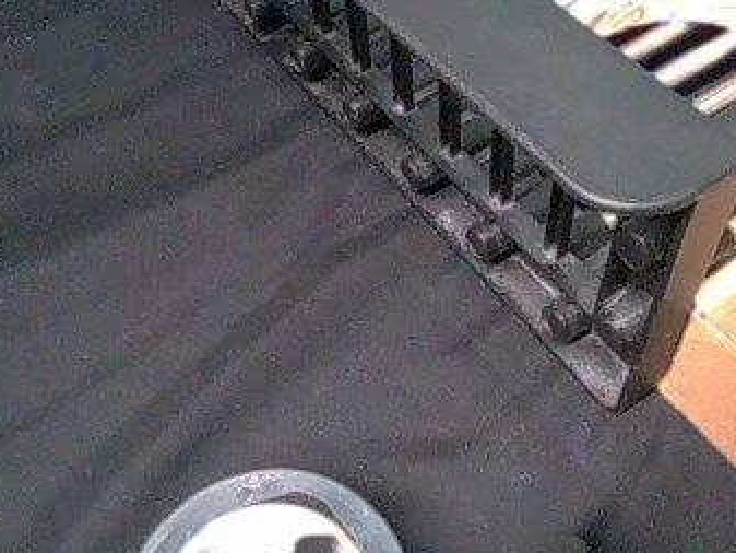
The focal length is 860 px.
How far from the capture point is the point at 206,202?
0.267 meters

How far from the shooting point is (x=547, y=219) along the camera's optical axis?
0.686 feet

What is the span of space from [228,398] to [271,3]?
0.147 meters

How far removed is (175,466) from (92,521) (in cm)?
2.3

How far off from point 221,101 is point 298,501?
0.159 m

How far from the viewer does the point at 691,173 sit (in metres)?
0.142

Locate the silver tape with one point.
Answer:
[359,540]

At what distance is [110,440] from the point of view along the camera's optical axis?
0.221m

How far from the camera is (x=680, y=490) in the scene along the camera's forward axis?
0.641ft

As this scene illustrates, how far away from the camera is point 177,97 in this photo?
0.976 feet

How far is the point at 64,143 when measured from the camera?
0.290 meters

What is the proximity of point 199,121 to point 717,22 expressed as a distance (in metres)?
0.173

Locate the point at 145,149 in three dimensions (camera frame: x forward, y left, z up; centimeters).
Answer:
(28.4, 7.2, 4.1)

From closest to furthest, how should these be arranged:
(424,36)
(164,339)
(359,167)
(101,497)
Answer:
(424,36)
(101,497)
(164,339)
(359,167)

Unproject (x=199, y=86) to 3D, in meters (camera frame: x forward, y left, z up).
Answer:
(0.300, 0.057, 0.065)

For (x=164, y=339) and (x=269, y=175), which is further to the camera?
(x=269, y=175)

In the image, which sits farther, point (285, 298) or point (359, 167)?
point (359, 167)

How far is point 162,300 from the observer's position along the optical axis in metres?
0.246
